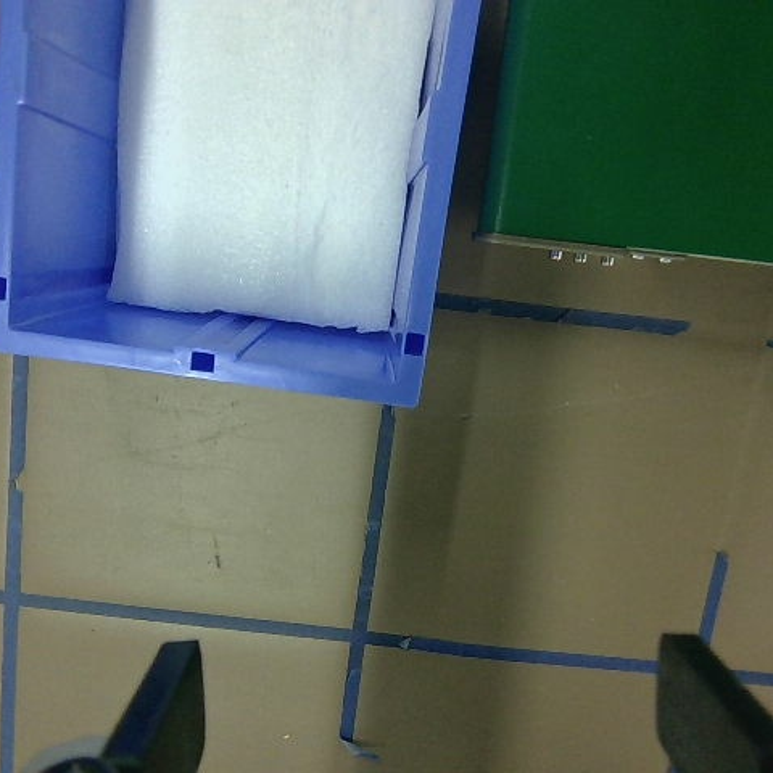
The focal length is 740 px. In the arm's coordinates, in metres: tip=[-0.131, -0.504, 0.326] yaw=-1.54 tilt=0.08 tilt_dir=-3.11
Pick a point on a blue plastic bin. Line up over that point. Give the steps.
Blue plastic bin: at (60, 47)
Spot straight below the gripper: (385, 383)
Offset right in the image ≈ -0.153 m
Offset up in the image ≈ 0.180 m
Image right, in the arm's axes = (cos(yaw), sin(yaw)) = (cos(-1.54), sin(-1.54)) = (0.031, -1.000)
Image up, in the arm's axes = (-sin(yaw), cos(yaw)) = (1.000, 0.031)
Move = offset right · image right + offset up · image up = -0.153 · (0.031, -1.000) + 0.180 · (1.000, 0.031) = (0.175, 0.159) m
New position = tip + move = (-0.131, -0.504) + (0.175, 0.159) = (0.044, -0.345) m
Distance to move = √(0.175² + 0.159²) = 0.236 m
Lined up to begin with (within 0.02 m)? 0.236 ≥ 0.02, so no
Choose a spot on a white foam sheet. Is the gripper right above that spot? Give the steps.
White foam sheet: at (268, 111)
Spot straight below the gripper: (385, 383)
Offset right in the image ≈ -0.065 m
Offset up in the image ≈ 0.162 m
Image right, in the arm's axes = (cos(yaw), sin(yaw)) = (cos(-1.54), sin(-1.54)) = (0.031, -1.000)
Image up, in the arm's axes = (-sin(yaw), cos(yaw)) = (1.000, 0.031)
Move = offset right · image right + offset up · image up = -0.065 · (0.031, -1.000) + 0.162 · (1.000, 0.031) = (0.160, 0.070) m
New position = tip + move = (-0.131, -0.504) + (0.160, 0.070) = (0.029, -0.434) m
Distance to move = √(0.160² + 0.070²) = 0.175 m
Lined up (within 0.02 m)? 0.175 ≥ 0.02, so no
